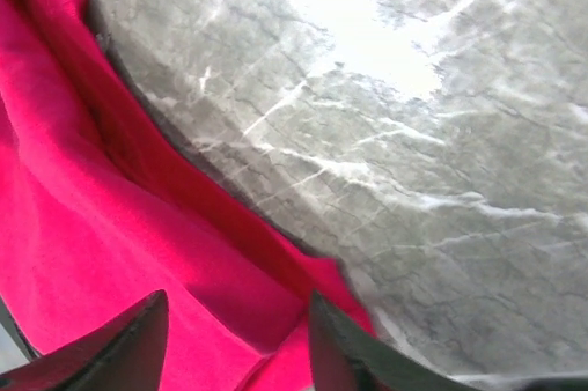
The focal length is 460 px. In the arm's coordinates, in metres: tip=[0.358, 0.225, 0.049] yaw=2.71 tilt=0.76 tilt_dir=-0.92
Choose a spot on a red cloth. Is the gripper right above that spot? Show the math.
Red cloth: pixel (59, 249)
Going straight down, the gripper lands at: (262, 284)
Error right in the image ≈ -0.122 m
Error up in the image ≈ -0.027 m (measured in the arm's xy plane; from this camera angle, the point appears above the landing spot)
Image right, in the arm's axes = (cos(yaw), sin(yaw)) = (cos(2.71), sin(2.71)) = (-0.908, 0.418)
Image up, in the arm's axes = (-sin(yaw), cos(yaw)) = (-0.418, -0.908)
Move = error right · image right + error up · image up = -0.122 · (-0.908, 0.418) + (-0.027) · (-0.418, -0.908) = (0.122, -0.026) m
Target = tip + move = (0.358, 0.225) + (0.122, -0.026) = (0.480, 0.199) m
Length of the move = √(0.122² + (-0.026)²) = 0.125 m
Lined up (within 0.02 m)? 0.125 ≥ 0.02, so no
